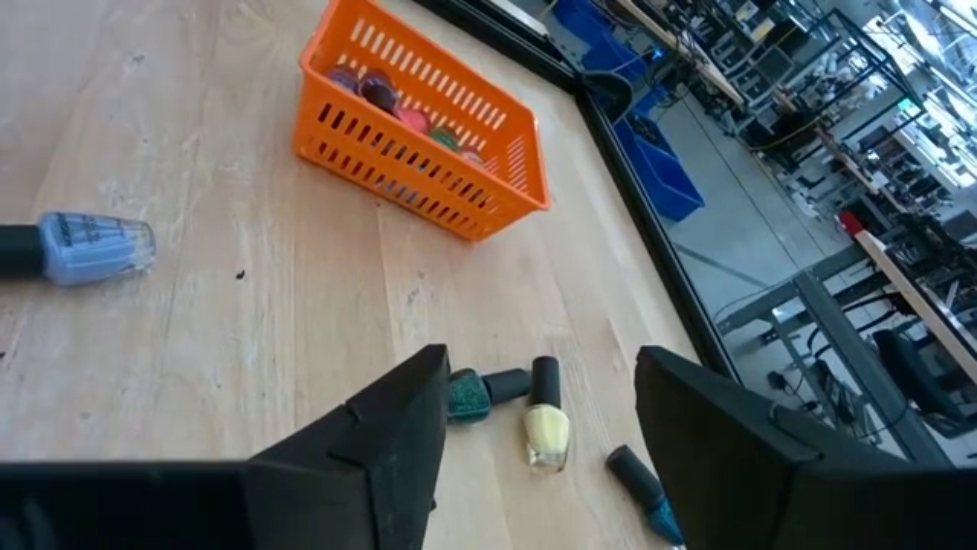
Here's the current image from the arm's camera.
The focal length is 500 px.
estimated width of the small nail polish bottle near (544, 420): 0.021 m
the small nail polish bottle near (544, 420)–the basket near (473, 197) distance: 0.129 m
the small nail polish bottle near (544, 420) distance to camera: 0.253 m
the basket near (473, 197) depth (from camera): 0.287 m
